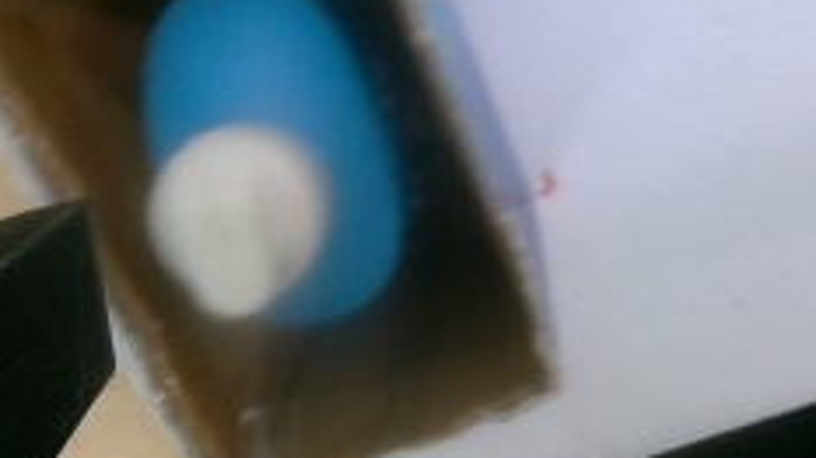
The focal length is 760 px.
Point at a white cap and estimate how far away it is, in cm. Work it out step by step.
Pixel: (239, 194)
Endpoints: (172, 274), (307, 152)
Size in the image = sqrt((307 - 172)**2 + (274 - 152)**2) = 182 px
Actual size ~ 3.4 cm
Depth = focal length * actual size / size in the image = 760 * 3.4 / 182 = 14.2 cm
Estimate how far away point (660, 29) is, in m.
0.309
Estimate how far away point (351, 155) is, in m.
0.164
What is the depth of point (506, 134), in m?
0.326
